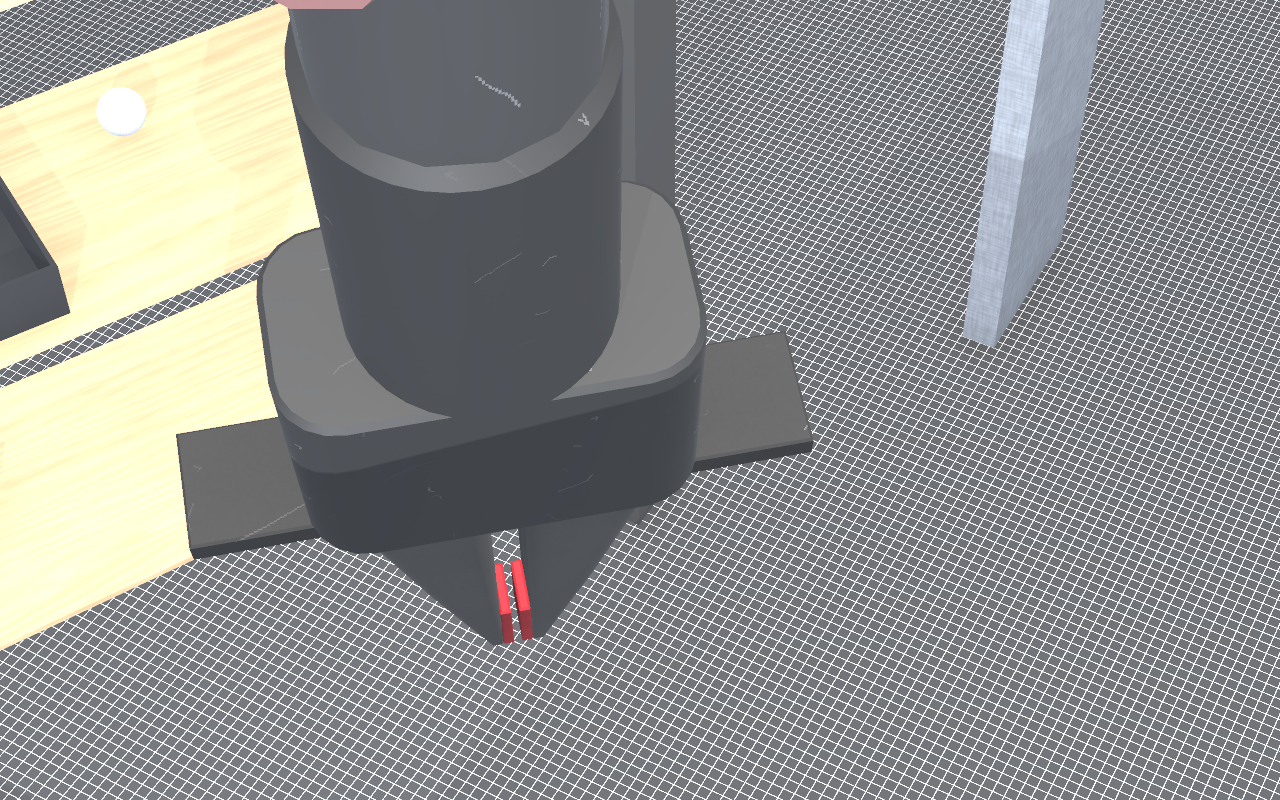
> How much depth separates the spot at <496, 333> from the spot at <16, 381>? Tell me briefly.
Around 1.75 m, I think.
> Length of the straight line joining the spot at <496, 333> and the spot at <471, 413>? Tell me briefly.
0.03 m
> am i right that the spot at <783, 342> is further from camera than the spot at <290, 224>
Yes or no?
no
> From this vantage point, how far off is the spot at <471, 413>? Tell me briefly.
Maybe 0.35 m.
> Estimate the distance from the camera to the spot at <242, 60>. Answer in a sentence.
I'd say 1.91 m.
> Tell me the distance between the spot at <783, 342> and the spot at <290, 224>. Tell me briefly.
Close to 1.39 m.
